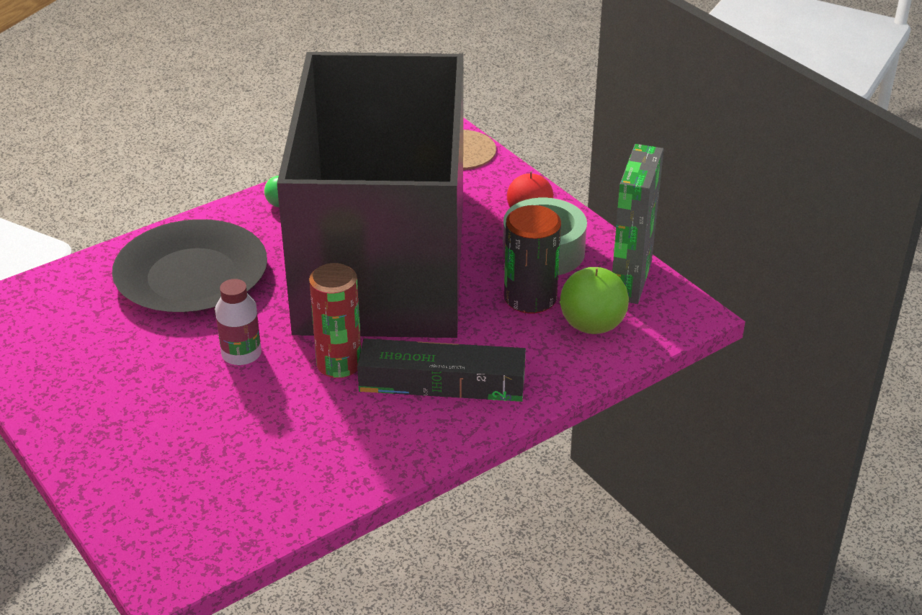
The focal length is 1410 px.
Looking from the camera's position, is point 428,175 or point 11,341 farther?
point 428,175

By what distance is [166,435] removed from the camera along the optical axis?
5.131 ft

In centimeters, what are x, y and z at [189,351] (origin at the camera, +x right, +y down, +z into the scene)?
(-32.3, 5.2, 167.6)

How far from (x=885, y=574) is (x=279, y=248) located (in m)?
1.38

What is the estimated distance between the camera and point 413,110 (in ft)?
6.02

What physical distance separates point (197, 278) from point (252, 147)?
6.495 feet

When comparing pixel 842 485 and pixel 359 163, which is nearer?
pixel 359 163

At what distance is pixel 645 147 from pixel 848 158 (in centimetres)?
34.2

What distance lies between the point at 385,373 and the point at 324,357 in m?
0.08

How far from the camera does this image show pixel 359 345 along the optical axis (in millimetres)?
1626

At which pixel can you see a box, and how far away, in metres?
(637, 218), 1.667 metres

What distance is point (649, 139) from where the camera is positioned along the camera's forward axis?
2.22 metres

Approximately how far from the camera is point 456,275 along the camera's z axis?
163.5 cm

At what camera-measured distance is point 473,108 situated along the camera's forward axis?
152.27 inches

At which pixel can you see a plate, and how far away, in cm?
[187, 263], 180.3 cm

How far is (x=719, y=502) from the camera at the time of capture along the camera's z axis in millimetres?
2436

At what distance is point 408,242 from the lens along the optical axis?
1.61 metres

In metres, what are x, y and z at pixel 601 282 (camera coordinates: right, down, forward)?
(0.166, -0.029, 1.659)

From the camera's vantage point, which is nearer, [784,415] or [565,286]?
[565,286]
